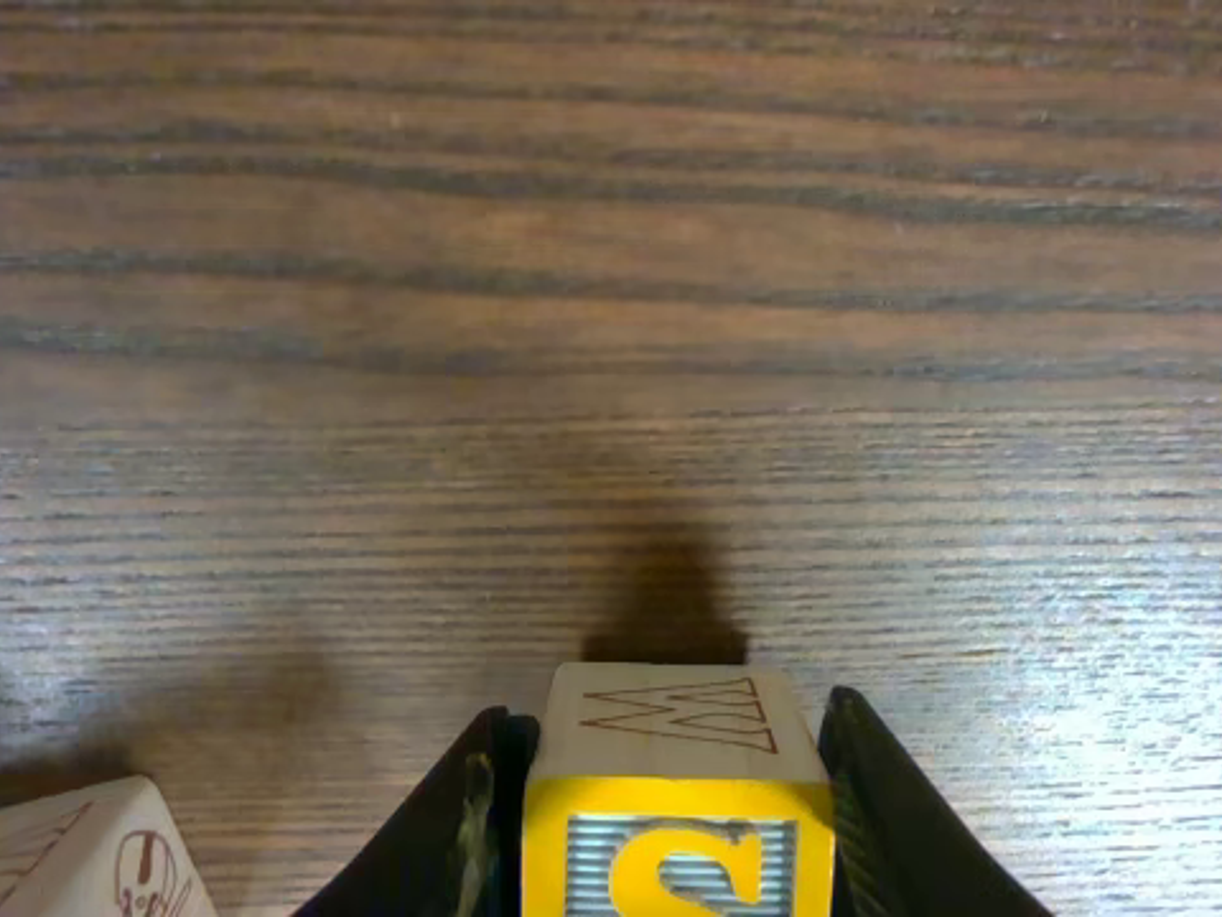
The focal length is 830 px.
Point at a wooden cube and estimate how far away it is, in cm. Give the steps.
Pixel: (681, 788)
Edges: (528, 789), (828, 789)
Size in pixels = 828 - 528 = 300 px
Real size ≈ 2.7 cm
Depth = focal length × real size / size in pixels = 830 × 2.7 / 300 = 7.5 cm
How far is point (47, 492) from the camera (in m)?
0.104
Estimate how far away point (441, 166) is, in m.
0.097
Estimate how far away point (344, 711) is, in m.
0.113
